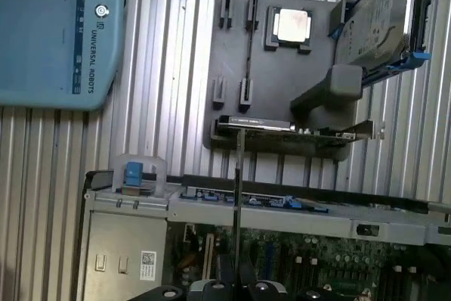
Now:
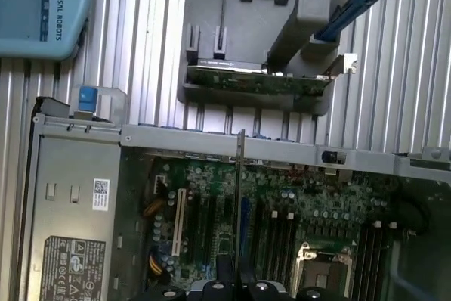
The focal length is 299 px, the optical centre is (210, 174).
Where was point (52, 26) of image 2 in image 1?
[85, 79]
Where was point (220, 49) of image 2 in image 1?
[246, 100]
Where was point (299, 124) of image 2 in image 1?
[320, 168]
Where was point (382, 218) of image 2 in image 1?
[402, 263]
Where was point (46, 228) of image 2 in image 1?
[96, 297]
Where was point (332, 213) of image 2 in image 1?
[353, 257]
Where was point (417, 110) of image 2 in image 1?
[434, 155]
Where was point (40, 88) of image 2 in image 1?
[69, 134]
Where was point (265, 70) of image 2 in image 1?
[293, 127]
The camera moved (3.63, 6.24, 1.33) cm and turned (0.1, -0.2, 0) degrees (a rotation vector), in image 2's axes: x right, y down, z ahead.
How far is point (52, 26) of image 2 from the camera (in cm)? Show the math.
Match in image 1: (85, 79)
Lens distortion: small
With the camera's turn undone = (85, 79) rotated by (-0.1, 0.2, 0) degrees = (86, 80)
Parallax in y = 80 - 26 = 54 px
Pixels from centre = 80 - 174 = -94 px
Depth = (focal length · move down - pixels from centre · move ahead) / parallax = (299 · 6.24 - (-94) · 1.33) / 54 = (1865.76 - (-125.02)) / 54 = 1990.78 / 54 = 36.9 cm
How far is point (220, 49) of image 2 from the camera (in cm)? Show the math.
Match in image 1: (246, 100)
Lens distortion: small
With the camera's turn undone = (246, 100) rotated by (-0.1, 0.2, 0) degrees = (247, 101)
Parallax in y = 101 - 49 = 52 px
Pixels from centre = 101 - 174 = -73 px
Depth = (focal length · move down - pixels from centre · move ahead) / parallax = (299 · 6.24 - (-73) · 1.33) / 52 = (1865.76 - (-97.09)) / 52 = 1962.85 / 52 = 37.7 cm
